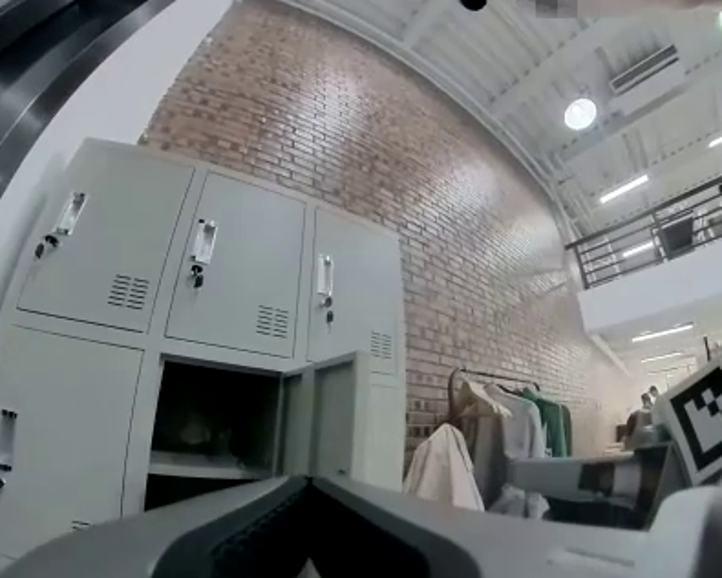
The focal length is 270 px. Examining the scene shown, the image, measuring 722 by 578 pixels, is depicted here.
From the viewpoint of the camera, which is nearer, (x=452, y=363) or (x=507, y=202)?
(x=452, y=363)

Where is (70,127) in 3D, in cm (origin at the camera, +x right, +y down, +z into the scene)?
(-60.2, -41.8, 37.6)

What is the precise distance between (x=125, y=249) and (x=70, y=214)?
0.480ft

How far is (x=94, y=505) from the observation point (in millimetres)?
199

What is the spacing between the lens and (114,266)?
371mm

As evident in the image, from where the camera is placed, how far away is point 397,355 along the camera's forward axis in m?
0.692

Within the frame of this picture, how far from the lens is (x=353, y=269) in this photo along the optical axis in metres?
0.717

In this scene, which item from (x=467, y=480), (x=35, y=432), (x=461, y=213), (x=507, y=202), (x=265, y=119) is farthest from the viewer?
(x=507, y=202)

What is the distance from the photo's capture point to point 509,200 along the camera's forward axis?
2944mm

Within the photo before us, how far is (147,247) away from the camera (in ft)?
1.392

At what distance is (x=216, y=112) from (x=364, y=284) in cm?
134.9

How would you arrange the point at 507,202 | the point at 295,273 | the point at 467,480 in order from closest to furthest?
1. the point at 295,273
2. the point at 467,480
3. the point at 507,202

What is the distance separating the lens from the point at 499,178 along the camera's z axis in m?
3.044

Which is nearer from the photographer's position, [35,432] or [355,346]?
[35,432]

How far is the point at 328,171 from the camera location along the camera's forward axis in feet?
5.062

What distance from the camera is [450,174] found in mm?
2377

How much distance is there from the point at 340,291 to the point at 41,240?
2.109 ft

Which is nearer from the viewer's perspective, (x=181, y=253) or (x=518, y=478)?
(x=181, y=253)

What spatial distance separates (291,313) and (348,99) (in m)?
2.104

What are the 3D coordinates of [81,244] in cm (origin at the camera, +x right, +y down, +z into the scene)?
(-49.2, -11.2, 34.5)

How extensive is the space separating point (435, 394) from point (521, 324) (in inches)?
49.89

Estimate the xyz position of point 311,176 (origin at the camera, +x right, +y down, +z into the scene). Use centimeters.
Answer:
(-24.0, -60.5, 145.2)

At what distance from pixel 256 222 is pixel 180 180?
20.2 centimetres
